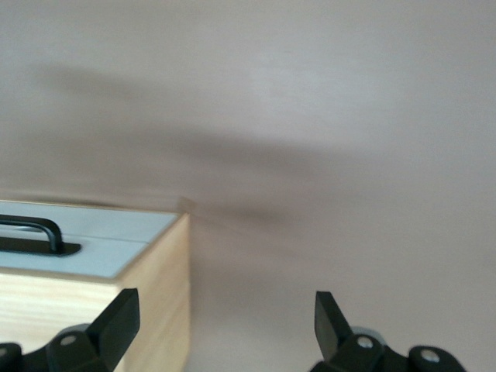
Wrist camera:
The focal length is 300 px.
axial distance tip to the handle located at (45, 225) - 15 centimetres
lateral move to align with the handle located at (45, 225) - 20 centimetres left
